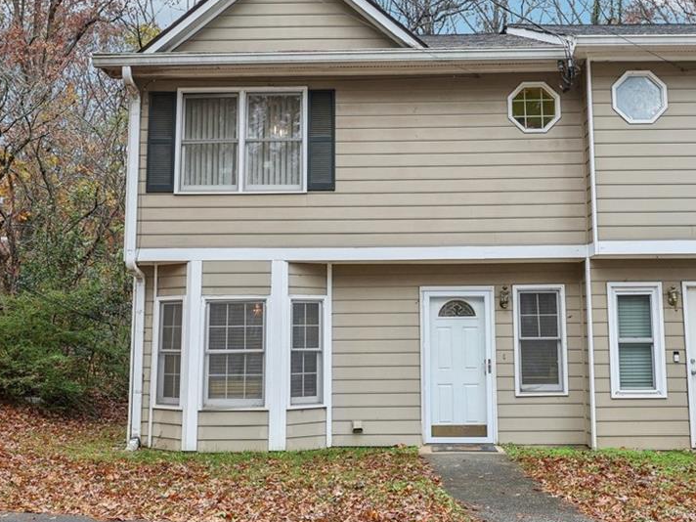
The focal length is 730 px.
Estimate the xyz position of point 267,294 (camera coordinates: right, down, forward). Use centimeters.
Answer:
(-108, 45, 974)

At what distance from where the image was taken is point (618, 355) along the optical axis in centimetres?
970

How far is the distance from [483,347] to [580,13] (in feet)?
50.8

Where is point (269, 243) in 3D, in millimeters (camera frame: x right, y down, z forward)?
(-1063, -235, 9817)

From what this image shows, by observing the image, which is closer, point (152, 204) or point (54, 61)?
point (152, 204)

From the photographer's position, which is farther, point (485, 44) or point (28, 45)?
point (28, 45)

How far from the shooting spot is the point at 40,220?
1473 cm

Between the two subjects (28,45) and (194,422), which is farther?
(28,45)

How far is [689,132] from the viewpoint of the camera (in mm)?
9678

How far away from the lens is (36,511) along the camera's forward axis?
662 cm

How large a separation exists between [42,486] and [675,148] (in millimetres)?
8668

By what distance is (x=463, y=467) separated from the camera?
28.4 feet

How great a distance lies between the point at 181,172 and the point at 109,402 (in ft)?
20.4

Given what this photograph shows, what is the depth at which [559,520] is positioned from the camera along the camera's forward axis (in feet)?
21.6

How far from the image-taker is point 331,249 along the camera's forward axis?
9.83m

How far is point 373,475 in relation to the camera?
814 centimetres

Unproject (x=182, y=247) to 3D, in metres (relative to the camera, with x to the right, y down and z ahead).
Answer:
(-2.24, -0.18, 9.83)

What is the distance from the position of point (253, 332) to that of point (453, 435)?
3030 millimetres

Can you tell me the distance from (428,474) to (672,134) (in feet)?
18.1

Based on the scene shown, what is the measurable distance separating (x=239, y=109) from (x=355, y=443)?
482 centimetres

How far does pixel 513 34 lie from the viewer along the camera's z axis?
12.1 m
